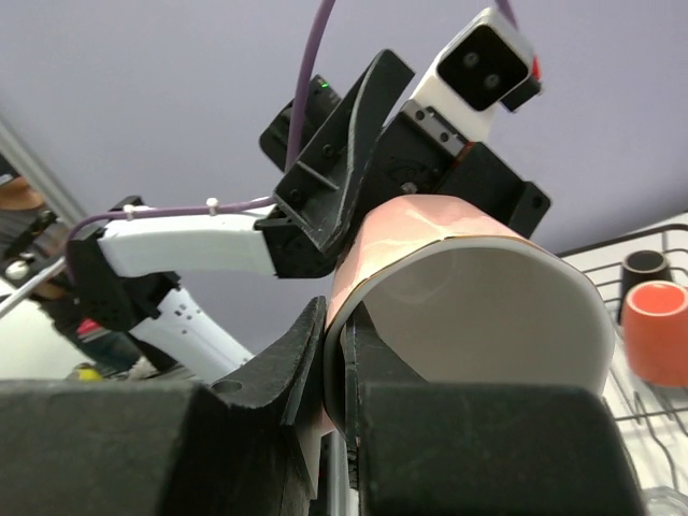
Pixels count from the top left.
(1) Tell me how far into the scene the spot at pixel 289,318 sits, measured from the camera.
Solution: 34.7 inches
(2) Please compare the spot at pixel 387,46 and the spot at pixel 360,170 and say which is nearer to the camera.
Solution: the spot at pixel 360,170
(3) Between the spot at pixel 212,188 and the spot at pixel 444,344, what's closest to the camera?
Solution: the spot at pixel 444,344
